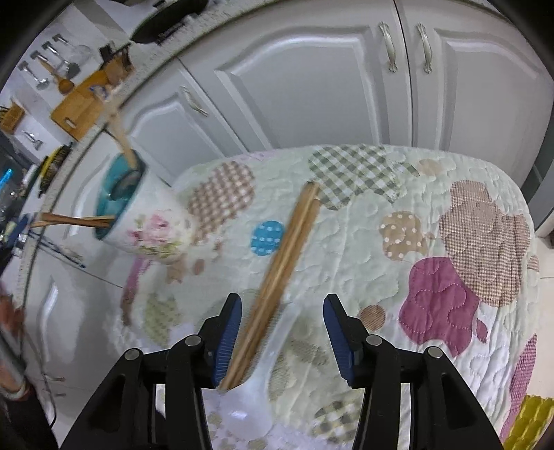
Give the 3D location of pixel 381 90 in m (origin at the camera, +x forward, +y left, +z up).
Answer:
(0.305, -0.202, 0.308)

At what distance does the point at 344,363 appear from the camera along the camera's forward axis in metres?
0.075

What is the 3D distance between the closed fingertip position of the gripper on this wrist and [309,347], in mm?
63

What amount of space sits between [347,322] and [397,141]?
1.624ft

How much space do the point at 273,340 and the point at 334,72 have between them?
445 mm

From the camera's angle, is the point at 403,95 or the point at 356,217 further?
the point at 403,95

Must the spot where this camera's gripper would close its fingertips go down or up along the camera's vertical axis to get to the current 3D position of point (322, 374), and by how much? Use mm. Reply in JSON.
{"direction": "down", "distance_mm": 67}

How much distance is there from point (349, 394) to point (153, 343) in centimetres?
24.8

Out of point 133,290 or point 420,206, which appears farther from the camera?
point 133,290

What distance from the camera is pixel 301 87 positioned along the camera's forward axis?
0.349 m

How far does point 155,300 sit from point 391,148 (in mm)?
369

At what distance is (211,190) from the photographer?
1.020 ft

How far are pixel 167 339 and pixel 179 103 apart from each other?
1.746ft

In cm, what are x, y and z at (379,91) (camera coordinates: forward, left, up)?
(30.7, -19.9, 30.7)

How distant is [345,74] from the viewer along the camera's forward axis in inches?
11.63

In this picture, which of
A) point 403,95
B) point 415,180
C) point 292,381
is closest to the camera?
point 292,381

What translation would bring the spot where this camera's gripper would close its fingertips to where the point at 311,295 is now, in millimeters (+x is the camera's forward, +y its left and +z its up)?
(53, -27, -7)

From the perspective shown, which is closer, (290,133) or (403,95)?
(403,95)

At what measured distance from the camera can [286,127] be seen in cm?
46.3

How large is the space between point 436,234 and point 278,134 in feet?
1.485

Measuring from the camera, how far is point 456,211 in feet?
0.495

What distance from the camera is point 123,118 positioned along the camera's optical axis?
44.6 centimetres

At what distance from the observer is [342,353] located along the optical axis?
0.079 metres

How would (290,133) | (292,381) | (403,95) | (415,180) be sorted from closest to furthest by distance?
1. (292,381)
2. (415,180)
3. (403,95)
4. (290,133)

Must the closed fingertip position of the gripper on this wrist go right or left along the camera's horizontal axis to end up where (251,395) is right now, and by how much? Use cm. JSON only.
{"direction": "left", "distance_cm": 2.6}

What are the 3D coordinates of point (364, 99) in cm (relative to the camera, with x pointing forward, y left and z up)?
(33.9, -17.4, 30.1)

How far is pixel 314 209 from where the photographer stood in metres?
0.218
